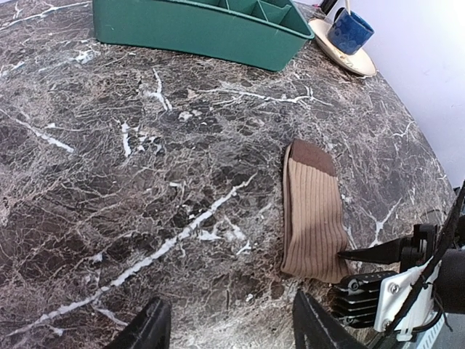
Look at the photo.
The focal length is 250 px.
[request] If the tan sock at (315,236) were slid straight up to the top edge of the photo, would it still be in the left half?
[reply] no
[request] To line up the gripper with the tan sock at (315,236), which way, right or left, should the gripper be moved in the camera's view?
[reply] right
